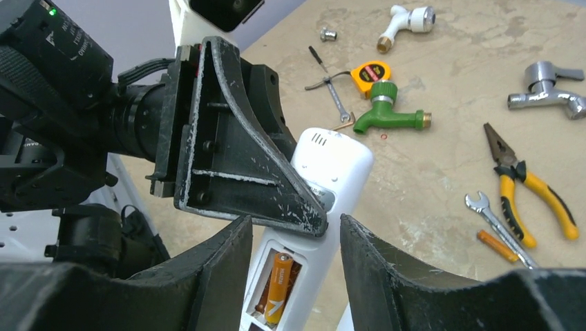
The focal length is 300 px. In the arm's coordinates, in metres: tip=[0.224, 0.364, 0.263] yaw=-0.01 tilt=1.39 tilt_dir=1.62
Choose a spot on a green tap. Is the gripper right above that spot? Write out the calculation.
Green tap: pixel (387, 117)
Where the gripper would land: (300, 228)
Offset right in the image ≈ 0.064 m
Offset up in the image ≈ 0.233 m
Image right, in the arm's axes = (cos(yaw), sin(yaw)) = (cos(-0.01), sin(-0.01)) = (1.000, -0.010)
Image up, in the arm's axes = (-sin(yaw), cos(yaw)) = (0.010, 1.000)
Move = offset right × image right + offset up × image up = 0.064 × (1.000, -0.010) + 0.233 × (0.010, 1.000) = (0.066, 0.232) m
Goal = tip + move = (0.224, 0.364) + (0.066, 0.232) = (0.290, 0.596) m
Length of the move = √(0.066² + 0.232²) = 0.241 m
Lined up (within 0.02 m)? 0.241 ≥ 0.02, so no
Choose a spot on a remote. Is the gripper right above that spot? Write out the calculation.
Remote: pixel (332, 169)
Where the gripper would land: (300, 228)
Offset right in the image ≈ 0.020 m
Offset up in the image ≈ 0.029 m
Image right, in the arm's axes = (cos(yaw), sin(yaw)) = (cos(-0.01), sin(-0.01)) = (1.000, -0.010)
Image up, in the arm's axes = (-sin(yaw), cos(yaw)) = (0.010, 1.000)
Move = offset right × image right + offset up × image up = 0.020 × (1.000, -0.010) + 0.029 × (0.010, 1.000) = (0.020, 0.029) m
Goal = tip + move = (0.224, 0.364) + (0.020, 0.029) = (0.244, 0.393) m
Length of the move = √(0.020² + 0.029²) = 0.035 m
Lined up (within 0.02 m)? 0.035 ≥ 0.02, so no
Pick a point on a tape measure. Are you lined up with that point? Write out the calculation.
Tape measure: pixel (370, 71)
Where the gripper would land: (300, 228)
Offset right in the image ≈ 0.053 m
Offset up in the image ≈ 0.331 m
Image right, in the arm's axes = (cos(yaw), sin(yaw)) = (cos(-0.01), sin(-0.01)) = (1.000, -0.010)
Image up, in the arm's axes = (-sin(yaw), cos(yaw)) = (0.010, 1.000)
Move = offset right × image right + offset up × image up = 0.053 × (1.000, -0.010) + 0.331 × (0.010, 1.000) = (0.056, 0.330) m
Goal = tip + move = (0.224, 0.364) + (0.056, 0.330) = (0.280, 0.694) m
Length of the move = √(0.056² + 0.330²) = 0.335 m
Lined up (within 0.02 m)? 0.335 ≥ 0.02, so no
